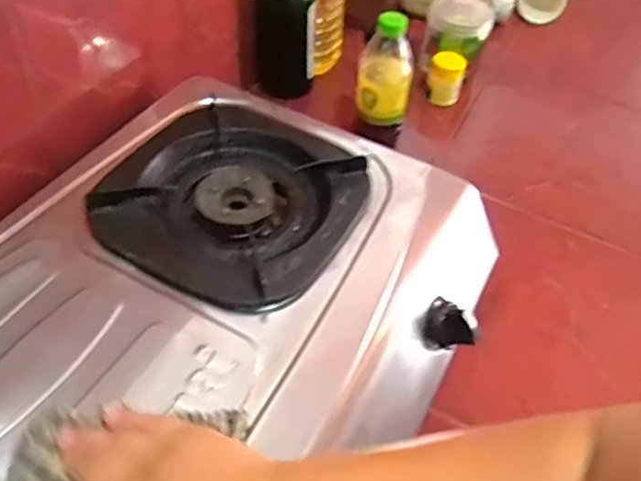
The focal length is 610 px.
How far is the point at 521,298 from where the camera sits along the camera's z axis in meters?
0.685

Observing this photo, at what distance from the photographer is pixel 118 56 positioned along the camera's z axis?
0.618m

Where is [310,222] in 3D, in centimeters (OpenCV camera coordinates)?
(-0.9, -1.7, 56.4)

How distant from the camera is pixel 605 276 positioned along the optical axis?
69.0cm

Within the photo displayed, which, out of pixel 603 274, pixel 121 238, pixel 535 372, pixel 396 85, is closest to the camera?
pixel 121 238

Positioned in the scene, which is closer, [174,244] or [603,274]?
[174,244]

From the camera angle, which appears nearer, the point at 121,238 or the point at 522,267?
the point at 121,238

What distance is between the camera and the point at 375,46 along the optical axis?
753 mm

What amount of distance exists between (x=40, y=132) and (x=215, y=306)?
0.830 ft

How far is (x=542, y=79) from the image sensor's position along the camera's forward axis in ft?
3.293

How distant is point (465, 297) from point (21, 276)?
381 millimetres

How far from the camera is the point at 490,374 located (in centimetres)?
60.3

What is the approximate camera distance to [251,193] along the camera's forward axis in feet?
1.905

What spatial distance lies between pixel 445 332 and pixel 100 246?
0.976ft

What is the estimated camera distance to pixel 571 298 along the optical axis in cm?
67.3

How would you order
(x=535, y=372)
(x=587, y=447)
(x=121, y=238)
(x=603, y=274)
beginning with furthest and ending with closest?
(x=603, y=274), (x=535, y=372), (x=121, y=238), (x=587, y=447)

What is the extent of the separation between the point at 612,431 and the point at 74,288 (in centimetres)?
39.0

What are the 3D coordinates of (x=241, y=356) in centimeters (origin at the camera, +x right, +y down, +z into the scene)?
(-5.7, 8.4, 45.0)

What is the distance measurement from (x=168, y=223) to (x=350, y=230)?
6.27 inches

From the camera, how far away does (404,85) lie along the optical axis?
77.5cm

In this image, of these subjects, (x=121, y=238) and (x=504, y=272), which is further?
(x=504, y=272)

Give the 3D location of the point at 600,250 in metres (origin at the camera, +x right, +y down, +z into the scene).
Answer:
(0.330, 0.012, 0.712)

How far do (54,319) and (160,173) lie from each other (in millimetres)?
157
